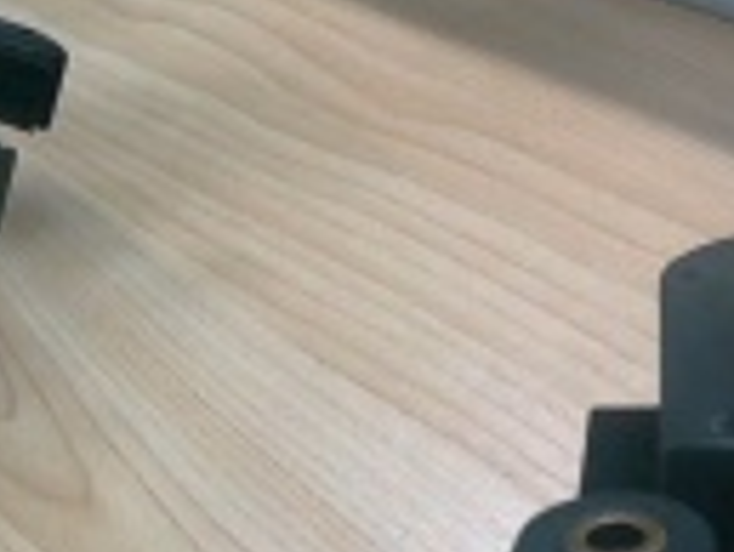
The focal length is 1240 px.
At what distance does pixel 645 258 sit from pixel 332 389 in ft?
0.246

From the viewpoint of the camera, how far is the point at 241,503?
267mm

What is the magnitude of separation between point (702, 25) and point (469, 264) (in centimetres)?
10.1

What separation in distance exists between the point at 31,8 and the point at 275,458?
247 mm

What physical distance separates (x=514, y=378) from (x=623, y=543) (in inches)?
7.64

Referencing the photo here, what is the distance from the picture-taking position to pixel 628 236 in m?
0.283

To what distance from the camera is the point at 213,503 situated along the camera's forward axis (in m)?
0.270

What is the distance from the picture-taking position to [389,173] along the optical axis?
330 millimetres

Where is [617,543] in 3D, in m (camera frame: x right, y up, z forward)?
(0.015, -0.016, 0.072)

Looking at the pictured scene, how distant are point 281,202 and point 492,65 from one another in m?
0.070

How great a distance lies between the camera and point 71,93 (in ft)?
1.349

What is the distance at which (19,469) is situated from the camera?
0.298 m

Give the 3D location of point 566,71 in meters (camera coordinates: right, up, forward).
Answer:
(0.055, 0.056, 0.337)

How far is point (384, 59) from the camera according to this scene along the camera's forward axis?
370 mm

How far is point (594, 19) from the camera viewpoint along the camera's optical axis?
0.350 m

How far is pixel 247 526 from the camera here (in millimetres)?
263

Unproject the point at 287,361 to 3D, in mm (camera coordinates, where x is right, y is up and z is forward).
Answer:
(-16, -19, 293)
